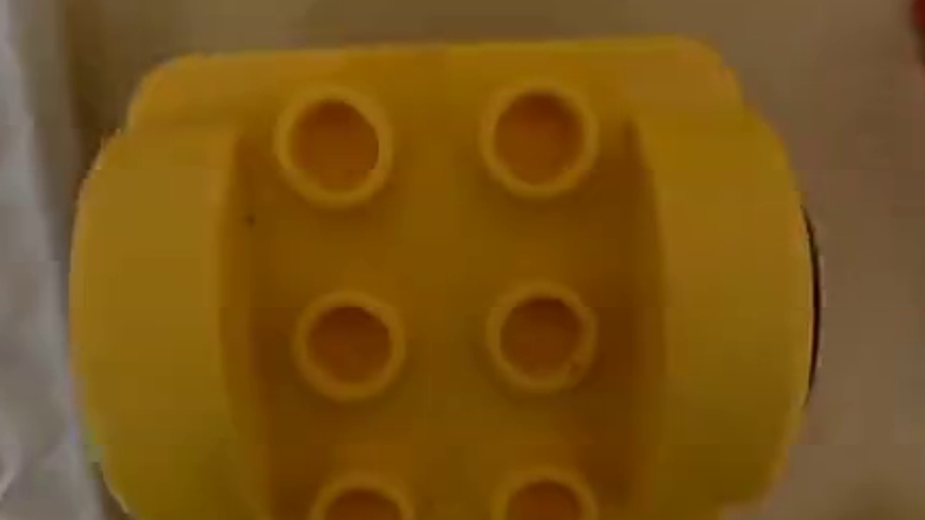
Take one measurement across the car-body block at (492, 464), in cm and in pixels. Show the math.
Real size ~ 5.3 cm
Endpoints: (100, 464), (781, 464)
Size in pixels = 781 - 100 = 681 px
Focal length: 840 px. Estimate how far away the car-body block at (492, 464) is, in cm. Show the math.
Distance = focal length * real size / size in pixels = 840 * 5.3 / 681 = 6.5 cm
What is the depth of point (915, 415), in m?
0.108
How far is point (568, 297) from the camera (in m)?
0.066
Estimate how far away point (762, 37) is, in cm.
9.3
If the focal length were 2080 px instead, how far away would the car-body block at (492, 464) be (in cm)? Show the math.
Distance = focal length * real size / size in pixels = 2080 * 5.3 / 681 = 16.2 cm
